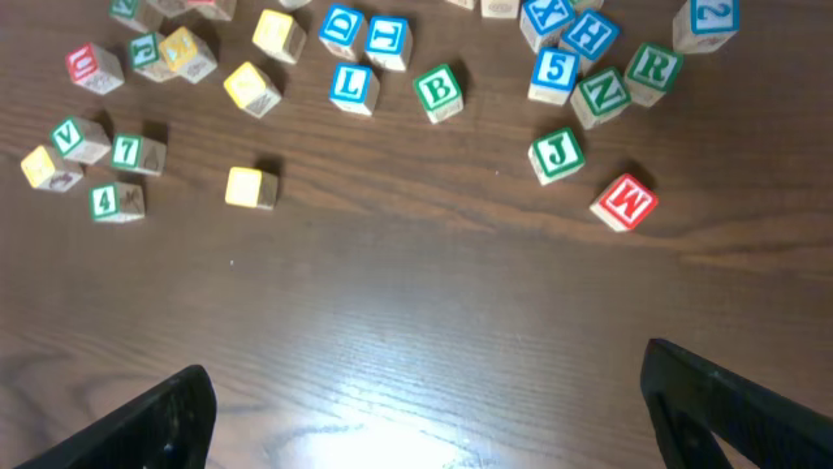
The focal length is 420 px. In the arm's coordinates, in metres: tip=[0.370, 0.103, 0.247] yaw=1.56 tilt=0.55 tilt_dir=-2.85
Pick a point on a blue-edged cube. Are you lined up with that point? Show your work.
Blue-edged cube: at (354, 90)
Spot straight below the gripper: (468, 305)
Gap right in the picture ≈ -0.089 m
Gap up in the picture ≈ 0.171 m
Picture right, in the arm's axes = (cos(yaw), sin(yaw)) = (cos(1.56), sin(1.56)) = (0.011, 1.000)
Picture up, in the arm's axes = (-sin(yaw), cos(yaw)) = (-1.000, 0.011)
Move = gap right × picture right + gap up × picture up = -0.089 × (0.011, 1.000) + 0.171 × (-1.000, 0.011) = (-0.172, -0.087) m
Goal = tip + move = (0.370, 0.103) + (-0.172, -0.087) = (0.198, 0.016) m
Distance to move = √((-0.172)² + (-0.087)²) = 0.193 m
Lined up (within 0.02 m)? 0.193 ≥ 0.02, so no
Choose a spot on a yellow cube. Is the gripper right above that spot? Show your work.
Yellow cube: at (253, 184)
Spot straight below the gripper: (468, 305)
Gap right in the picture ≈ -0.177 m
Gap up in the picture ≈ 0.098 m
Picture right, in the arm's axes = (cos(yaw), sin(yaw)) = (cos(1.56), sin(1.56)) = (0.011, 1.000)
Picture up, in the arm's axes = (-sin(yaw), cos(yaw)) = (-1.000, 0.011)
Move = gap right × picture right + gap up × picture up = -0.177 × (0.011, 1.000) + 0.098 × (-1.000, 0.011) = (-0.100, -0.176) m
Goal = tip + move = (0.370, 0.103) + (-0.100, -0.176) = (0.270, -0.073) m
Distance to move = √((-0.100)² + (-0.176)²) = 0.202 m
Lined up (within 0.02 m)? 0.202 ≥ 0.02, so no
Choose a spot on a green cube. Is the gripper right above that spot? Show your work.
Green cube: at (556, 156)
Spot straight below the gripper: (468, 305)
Gap right in the picture ≈ 0.066 m
Gap up in the picture ≈ 0.111 m
Picture right, in the arm's axes = (cos(yaw), sin(yaw)) = (cos(1.56), sin(1.56)) = (0.011, 1.000)
Picture up, in the arm's axes = (-sin(yaw), cos(yaw)) = (-1.000, 0.011)
Move = gap right × picture right + gap up × picture up = 0.066 × (0.011, 1.000) + 0.111 × (-1.000, 0.011) = (-0.110, 0.067) m
Goal = tip + move = (0.370, 0.103) + (-0.110, 0.067) = (0.260, 0.170) m
Distance to move = √((-0.110)² + 0.067²) = 0.129 m
Lined up (within 0.02 m)? 0.129 ≥ 0.02, so no
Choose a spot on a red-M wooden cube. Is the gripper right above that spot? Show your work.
Red-M wooden cube: at (626, 202)
Spot straight below the gripper: (468, 305)
Gap right in the picture ≈ 0.113 m
Gap up in the picture ≈ 0.076 m
Picture right, in the arm's axes = (cos(yaw), sin(yaw)) = (cos(1.56), sin(1.56)) = (0.011, 1.000)
Picture up, in the arm's axes = (-sin(yaw), cos(yaw)) = (-1.000, 0.011)
Move = gap right × picture right + gap up × picture up = 0.113 × (0.011, 1.000) + 0.076 × (-1.000, 0.011) = (-0.075, 0.114) m
Goal = tip + move = (0.370, 0.103) + (-0.075, 0.114) = (0.295, 0.217) m
Distance to move = √((-0.075)² + 0.114²) = 0.136 m
Lined up (within 0.02 m)? 0.136 ≥ 0.02, so no
